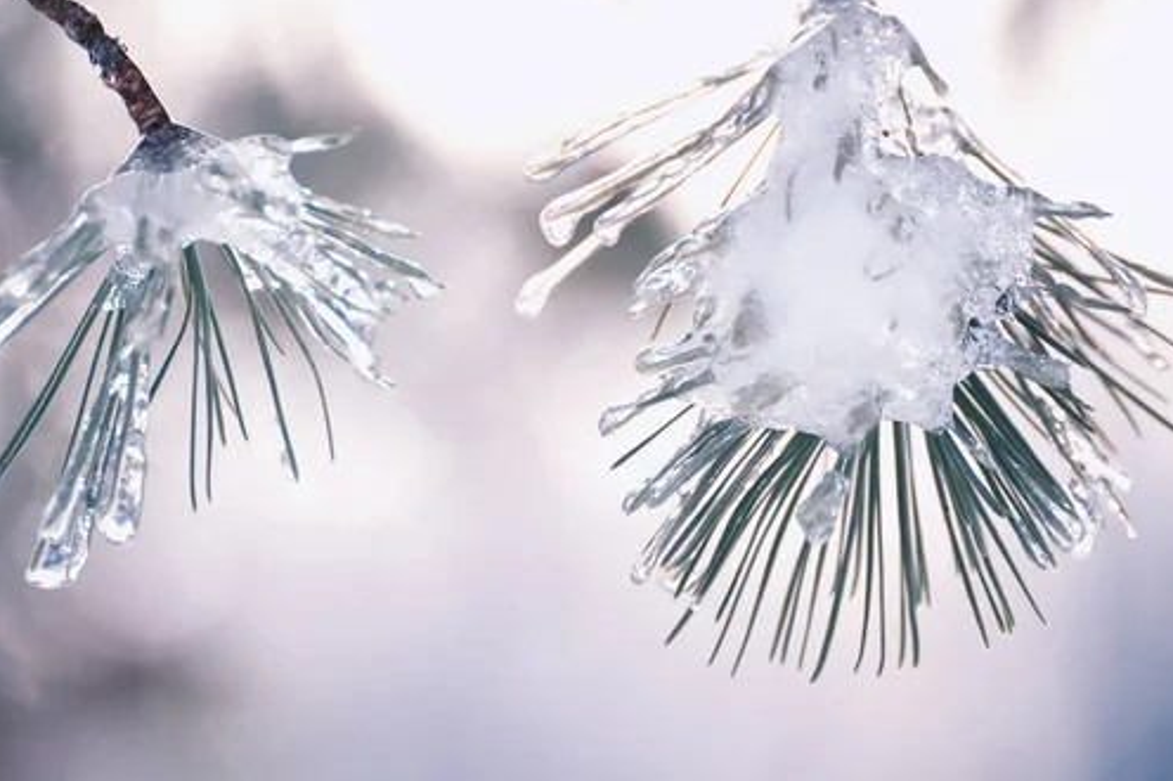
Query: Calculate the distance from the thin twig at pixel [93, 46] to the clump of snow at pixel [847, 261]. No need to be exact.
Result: 13 cm.
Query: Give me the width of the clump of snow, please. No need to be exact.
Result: 6 cm.
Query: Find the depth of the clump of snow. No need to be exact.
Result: 33 cm.
